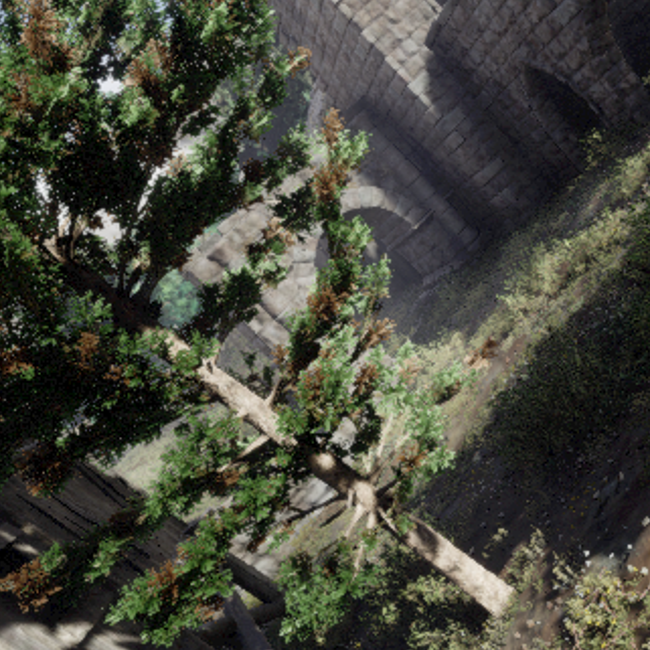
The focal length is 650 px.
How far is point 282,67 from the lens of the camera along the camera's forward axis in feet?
22.7

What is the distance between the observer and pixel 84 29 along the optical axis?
19.2ft

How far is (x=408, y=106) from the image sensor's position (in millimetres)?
18073

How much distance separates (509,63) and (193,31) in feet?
39.2

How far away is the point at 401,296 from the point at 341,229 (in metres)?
21.7

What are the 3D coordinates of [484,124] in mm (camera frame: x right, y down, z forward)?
(4408, -5398, 17368)

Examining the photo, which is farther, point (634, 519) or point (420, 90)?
point (420, 90)

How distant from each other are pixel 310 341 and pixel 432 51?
45.1 ft

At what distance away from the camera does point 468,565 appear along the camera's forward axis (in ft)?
21.9

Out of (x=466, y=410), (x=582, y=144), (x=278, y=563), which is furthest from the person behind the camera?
(x=278, y=563)

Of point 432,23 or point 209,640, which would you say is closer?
point 209,640

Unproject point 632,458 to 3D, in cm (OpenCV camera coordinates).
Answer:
(322, 139, 623)

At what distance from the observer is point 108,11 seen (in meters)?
5.80

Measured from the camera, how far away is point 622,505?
5861 millimetres

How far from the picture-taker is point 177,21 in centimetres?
505

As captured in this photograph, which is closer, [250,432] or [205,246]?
[205,246]

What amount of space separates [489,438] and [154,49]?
7206 mm

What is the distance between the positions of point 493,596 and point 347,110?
1597 cm

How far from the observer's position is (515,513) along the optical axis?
8.15 meters

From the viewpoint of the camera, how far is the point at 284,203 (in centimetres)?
785

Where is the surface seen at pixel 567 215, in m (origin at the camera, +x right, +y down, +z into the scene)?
(5.70, -2.56, 14.51)

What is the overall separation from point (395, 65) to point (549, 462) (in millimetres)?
12560

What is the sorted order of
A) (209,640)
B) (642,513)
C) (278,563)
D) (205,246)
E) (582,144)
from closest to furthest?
(642,513)
(209,640)
(582,144)
(278,563)
(205,246)
